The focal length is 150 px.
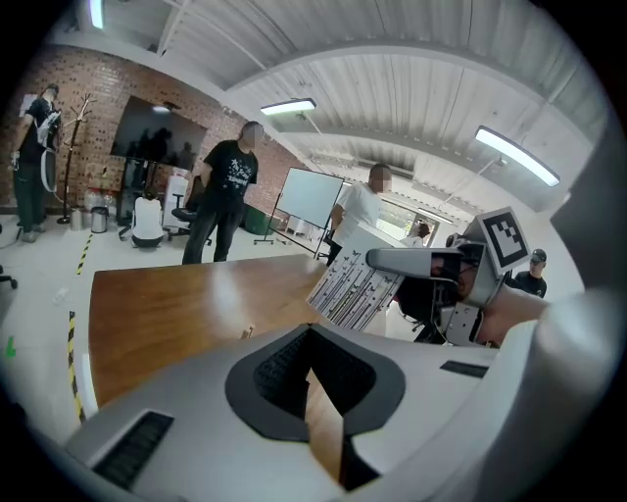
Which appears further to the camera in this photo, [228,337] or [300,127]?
[300,127]

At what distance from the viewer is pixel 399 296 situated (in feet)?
0.538

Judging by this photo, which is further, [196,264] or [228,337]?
[196,264]

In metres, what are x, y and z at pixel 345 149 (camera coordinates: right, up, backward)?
(0.905, 2.565, -3.423)

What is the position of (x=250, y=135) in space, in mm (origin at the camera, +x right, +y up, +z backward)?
(-484, 893, -972)

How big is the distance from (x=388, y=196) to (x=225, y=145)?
5.357 meters

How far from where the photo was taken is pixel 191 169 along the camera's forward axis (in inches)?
68.02

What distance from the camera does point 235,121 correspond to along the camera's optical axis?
2.235 metres

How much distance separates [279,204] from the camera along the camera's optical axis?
9.068 feet

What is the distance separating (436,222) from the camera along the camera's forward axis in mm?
4164

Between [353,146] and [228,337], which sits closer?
[228,337]

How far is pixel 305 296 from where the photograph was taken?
515mm

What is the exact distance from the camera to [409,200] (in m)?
4.500

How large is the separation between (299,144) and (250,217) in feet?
8.673

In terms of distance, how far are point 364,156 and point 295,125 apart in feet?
6.256

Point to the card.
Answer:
(355, 278)

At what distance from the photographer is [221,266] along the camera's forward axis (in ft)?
1.539
